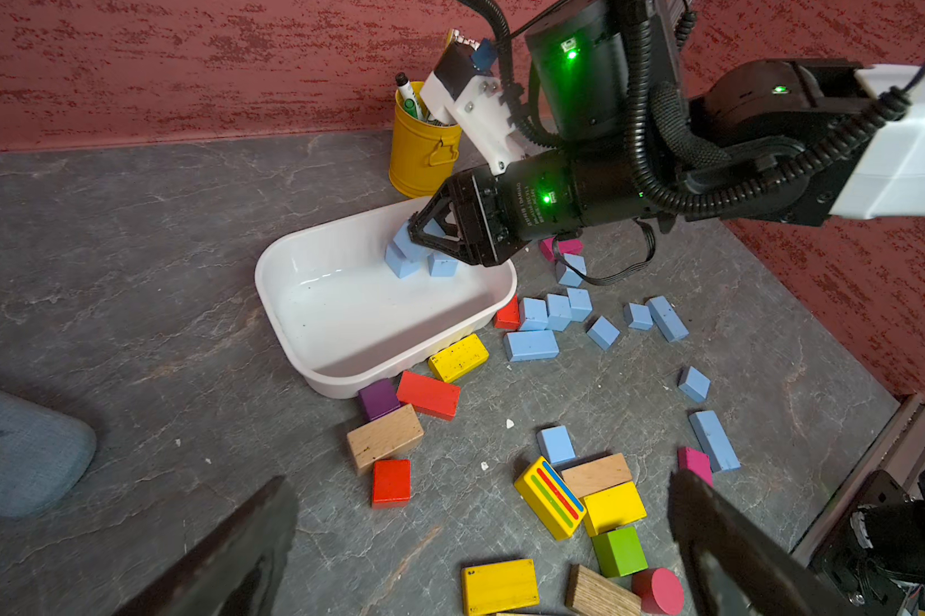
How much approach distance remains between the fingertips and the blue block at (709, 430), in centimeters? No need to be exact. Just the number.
25
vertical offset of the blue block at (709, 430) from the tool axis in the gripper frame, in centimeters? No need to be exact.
down by 26
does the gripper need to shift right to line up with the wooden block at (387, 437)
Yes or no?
no
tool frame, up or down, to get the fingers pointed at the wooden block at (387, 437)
down
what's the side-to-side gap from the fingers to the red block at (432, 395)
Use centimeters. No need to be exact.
left by 5
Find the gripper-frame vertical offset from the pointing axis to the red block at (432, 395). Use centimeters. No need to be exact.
down by 18
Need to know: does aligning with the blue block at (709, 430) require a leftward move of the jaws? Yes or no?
no
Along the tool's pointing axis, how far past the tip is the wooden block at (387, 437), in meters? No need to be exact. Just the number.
0.17
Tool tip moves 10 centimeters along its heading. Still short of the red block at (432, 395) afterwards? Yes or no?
yes
